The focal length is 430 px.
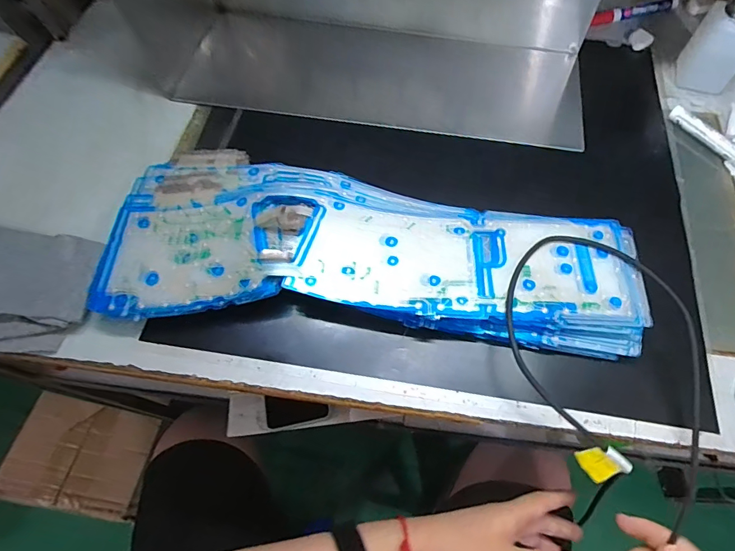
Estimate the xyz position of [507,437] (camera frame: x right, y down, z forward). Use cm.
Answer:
(16.7, 19.2, 49.3)

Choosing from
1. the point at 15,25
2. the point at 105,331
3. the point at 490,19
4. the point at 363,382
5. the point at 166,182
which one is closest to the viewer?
the point at 363,382

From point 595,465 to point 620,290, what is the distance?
146 millimetres

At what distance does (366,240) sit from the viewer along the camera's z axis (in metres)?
0.39

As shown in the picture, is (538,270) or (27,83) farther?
(27,83)

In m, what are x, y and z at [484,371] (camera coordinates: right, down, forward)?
(0.107, 0.087, 0.380)

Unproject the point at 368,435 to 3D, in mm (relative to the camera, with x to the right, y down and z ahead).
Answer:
(9, 402, 1079)

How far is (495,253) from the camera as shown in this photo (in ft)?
1.22

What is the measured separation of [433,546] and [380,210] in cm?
28.7

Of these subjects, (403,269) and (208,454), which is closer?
(403,269)

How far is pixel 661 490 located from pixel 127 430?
128.0 centimetres

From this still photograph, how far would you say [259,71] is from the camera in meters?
0.71

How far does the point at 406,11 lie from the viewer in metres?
0.55

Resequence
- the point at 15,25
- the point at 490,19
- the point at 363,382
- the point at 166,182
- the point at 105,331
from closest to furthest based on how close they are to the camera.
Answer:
the point at 363,382
the point at 105,331
the point at 166,182
the point at 490,19
the point at 15,25

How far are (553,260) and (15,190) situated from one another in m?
0.61

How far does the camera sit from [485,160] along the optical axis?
0.45 metres

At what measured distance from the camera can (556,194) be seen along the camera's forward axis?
0.44 m

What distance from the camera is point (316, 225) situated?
393mm

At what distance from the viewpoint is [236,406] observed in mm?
533

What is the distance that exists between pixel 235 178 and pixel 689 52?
21.49 inches

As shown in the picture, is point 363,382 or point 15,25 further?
point 15,25

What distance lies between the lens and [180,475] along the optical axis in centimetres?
59.7

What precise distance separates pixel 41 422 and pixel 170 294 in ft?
2.66
